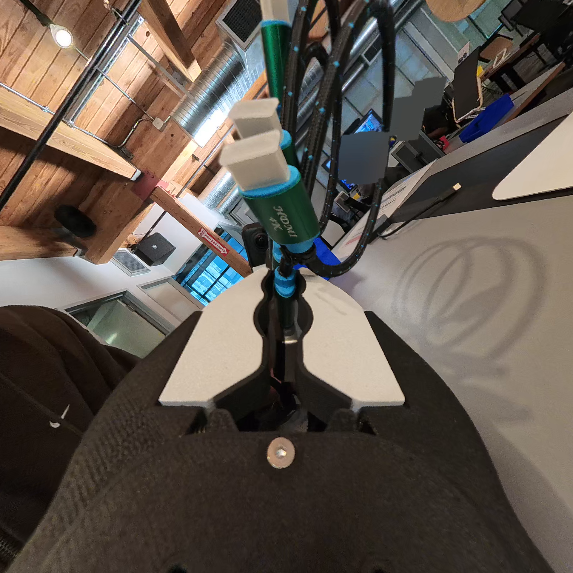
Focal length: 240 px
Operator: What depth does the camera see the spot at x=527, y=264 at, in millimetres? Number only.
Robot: 161
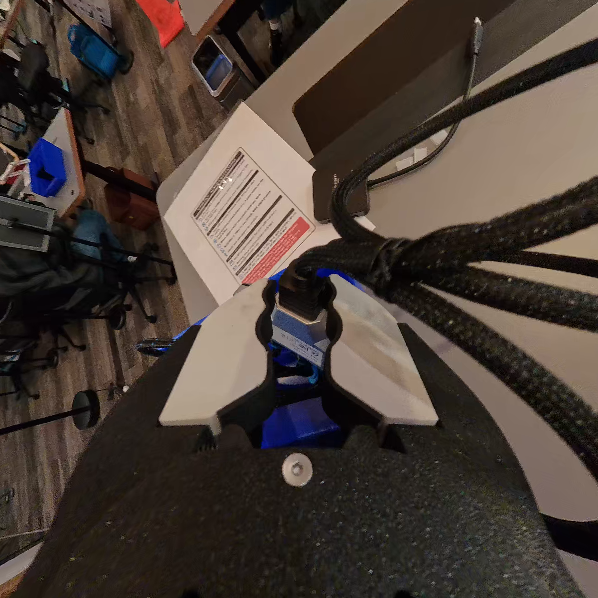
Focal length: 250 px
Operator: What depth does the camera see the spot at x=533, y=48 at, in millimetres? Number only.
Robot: 214
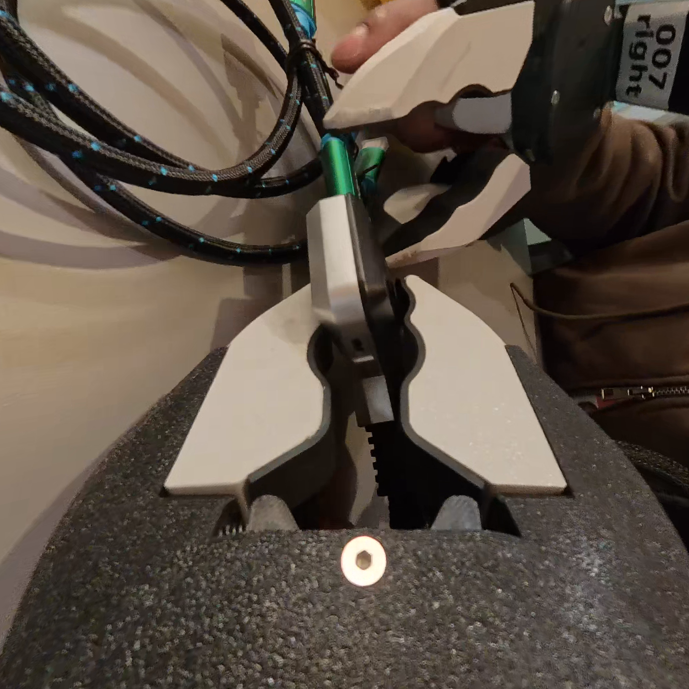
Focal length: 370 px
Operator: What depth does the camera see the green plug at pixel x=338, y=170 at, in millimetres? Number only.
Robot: 111
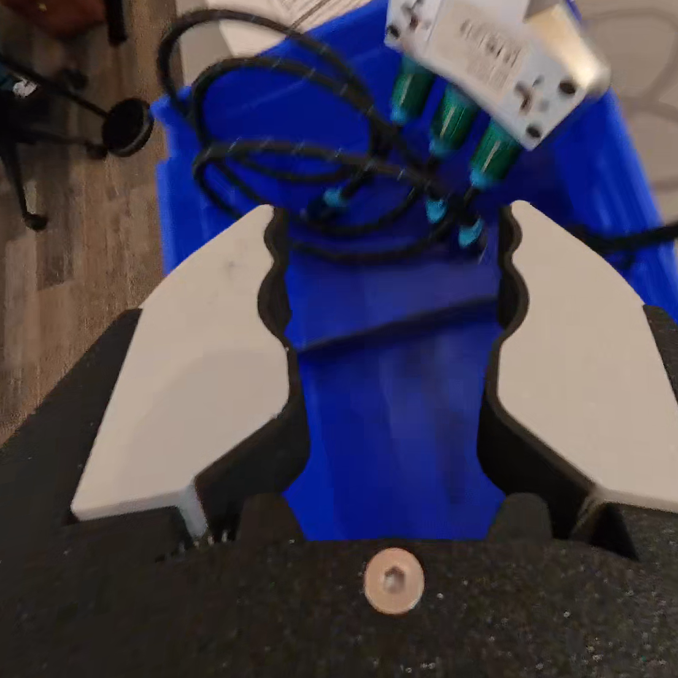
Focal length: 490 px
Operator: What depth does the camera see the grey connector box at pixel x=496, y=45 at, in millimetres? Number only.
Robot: 163
